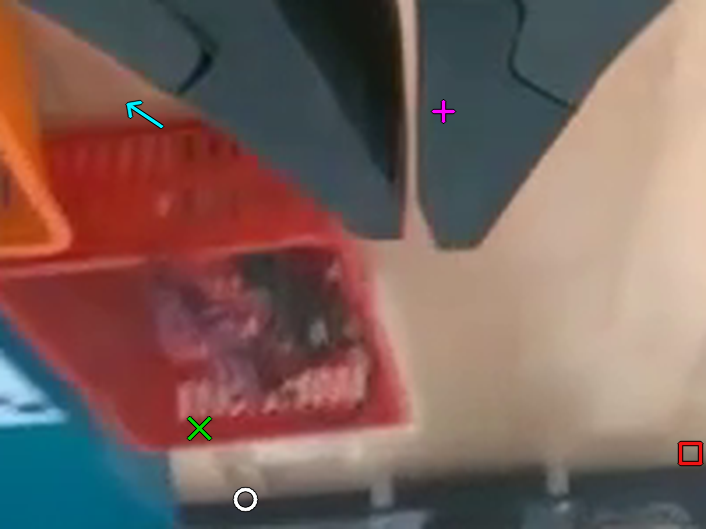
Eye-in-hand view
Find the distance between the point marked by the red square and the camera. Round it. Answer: 69 cm
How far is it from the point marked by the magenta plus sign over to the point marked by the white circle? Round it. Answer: 67 cm
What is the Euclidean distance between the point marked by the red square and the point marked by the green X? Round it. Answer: 35 cm
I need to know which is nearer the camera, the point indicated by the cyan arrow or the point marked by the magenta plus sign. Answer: The point marked by the magenta plus sign
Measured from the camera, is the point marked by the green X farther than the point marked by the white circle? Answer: No
